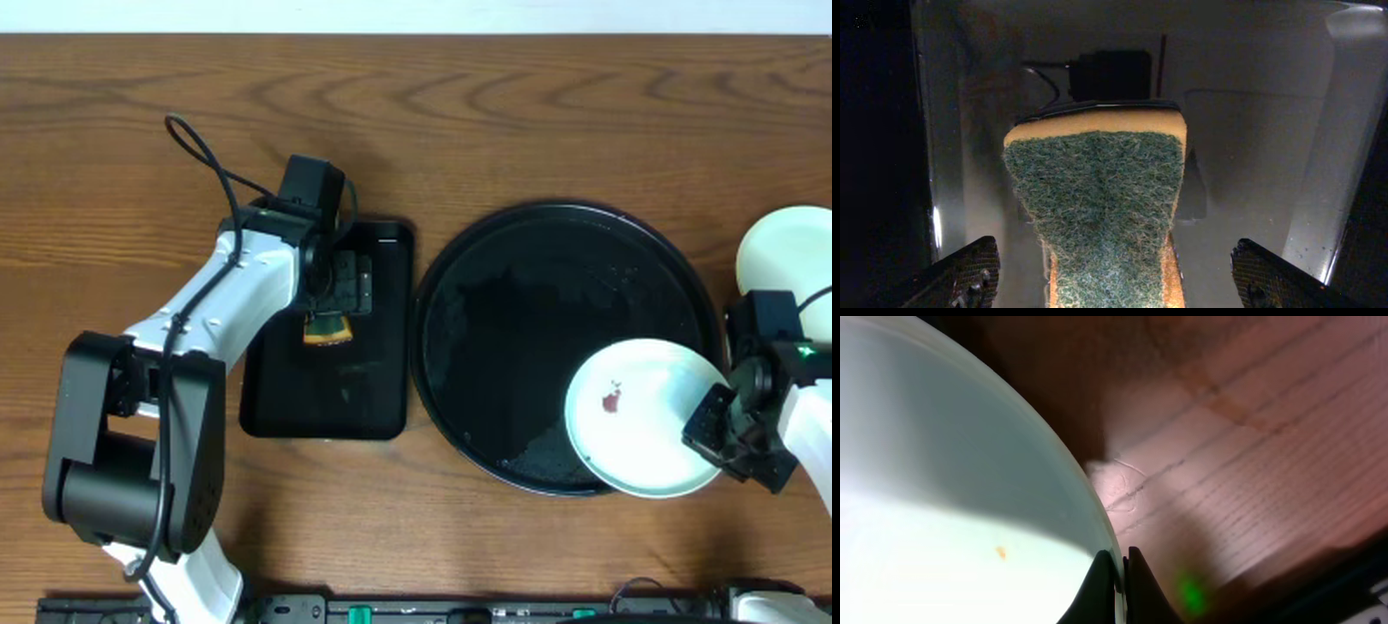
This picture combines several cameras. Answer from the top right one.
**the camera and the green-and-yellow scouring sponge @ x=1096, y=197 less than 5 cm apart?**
no

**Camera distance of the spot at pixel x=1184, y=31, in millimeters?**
94 mm

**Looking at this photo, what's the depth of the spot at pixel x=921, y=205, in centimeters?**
9.9 cm

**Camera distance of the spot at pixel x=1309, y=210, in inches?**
4.4 in

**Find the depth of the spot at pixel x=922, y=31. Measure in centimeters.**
8.9 cm

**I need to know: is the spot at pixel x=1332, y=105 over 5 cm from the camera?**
yes

